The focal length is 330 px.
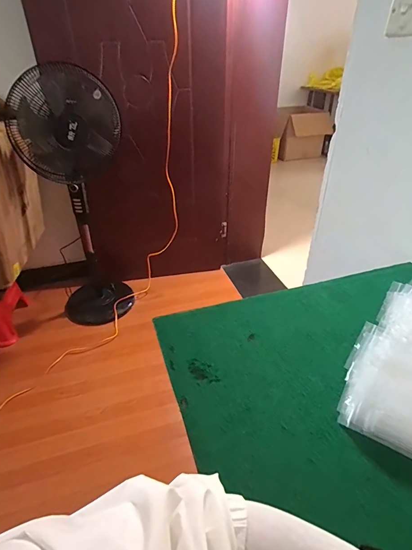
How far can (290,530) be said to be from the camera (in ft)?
0.960

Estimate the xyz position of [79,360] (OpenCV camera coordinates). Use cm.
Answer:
(-56.5, 38.3, 147.1)

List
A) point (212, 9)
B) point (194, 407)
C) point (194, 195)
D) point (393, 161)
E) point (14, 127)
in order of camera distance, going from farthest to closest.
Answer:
point (194, 195) → point (212, 9) → point (14, 127) → point (393, 161) → point (194, 407)

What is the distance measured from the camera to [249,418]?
0.450 metres

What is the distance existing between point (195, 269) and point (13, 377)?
1064mm

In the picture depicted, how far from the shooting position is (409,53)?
72.8cm

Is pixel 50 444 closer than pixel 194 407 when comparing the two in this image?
No

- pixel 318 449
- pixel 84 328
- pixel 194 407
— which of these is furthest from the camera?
pixel 84 328

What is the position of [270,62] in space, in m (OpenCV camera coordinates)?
(0.288, -0.950, 1.501)

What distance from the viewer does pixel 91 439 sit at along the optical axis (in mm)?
1201

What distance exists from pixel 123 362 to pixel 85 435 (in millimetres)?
335

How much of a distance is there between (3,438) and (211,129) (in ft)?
5.106

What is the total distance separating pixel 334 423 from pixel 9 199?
1.241 meters

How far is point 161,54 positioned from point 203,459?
4.720 feet

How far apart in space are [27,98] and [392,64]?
3.456ft

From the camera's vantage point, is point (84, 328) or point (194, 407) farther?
point (84, 328)

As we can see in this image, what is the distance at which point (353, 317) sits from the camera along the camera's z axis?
606 mm

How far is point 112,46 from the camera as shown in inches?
50.86

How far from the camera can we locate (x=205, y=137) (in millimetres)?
1607

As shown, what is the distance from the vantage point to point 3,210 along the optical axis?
1188mm

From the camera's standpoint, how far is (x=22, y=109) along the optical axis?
105.8cm

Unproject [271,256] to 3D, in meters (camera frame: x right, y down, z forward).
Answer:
(0.419, -0.118, 2.118)

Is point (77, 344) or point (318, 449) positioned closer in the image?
point (318, 449)
